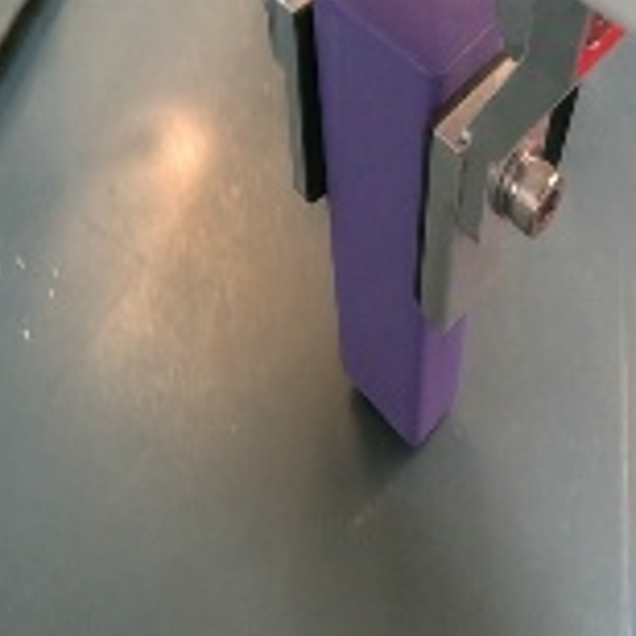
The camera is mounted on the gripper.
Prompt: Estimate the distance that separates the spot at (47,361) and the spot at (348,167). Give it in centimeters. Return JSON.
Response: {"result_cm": 12.0}

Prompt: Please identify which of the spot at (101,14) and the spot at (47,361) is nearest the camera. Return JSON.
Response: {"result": "spot at (47,361)"}

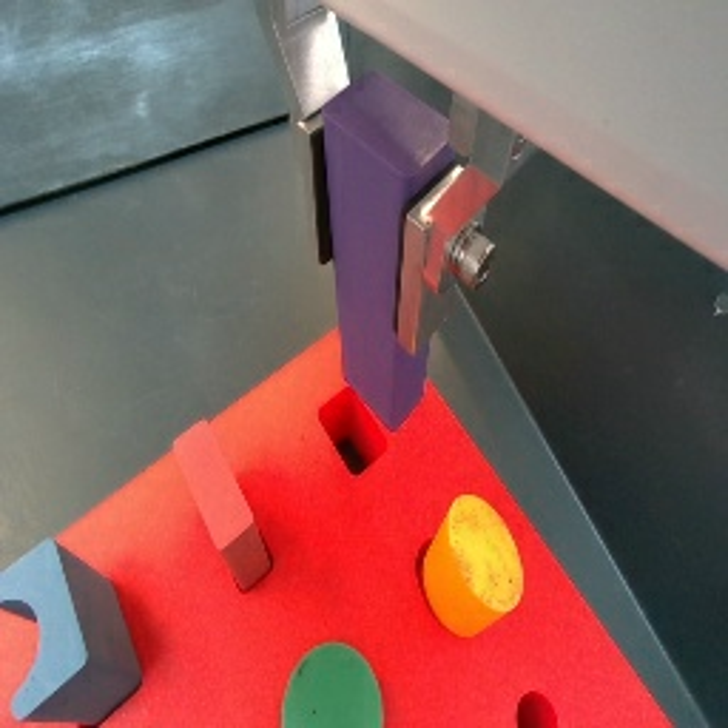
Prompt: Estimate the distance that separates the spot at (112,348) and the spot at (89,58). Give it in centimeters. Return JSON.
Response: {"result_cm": 19.0}

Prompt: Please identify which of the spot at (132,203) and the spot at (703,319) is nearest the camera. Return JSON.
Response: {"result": "spot at (703,319)"}

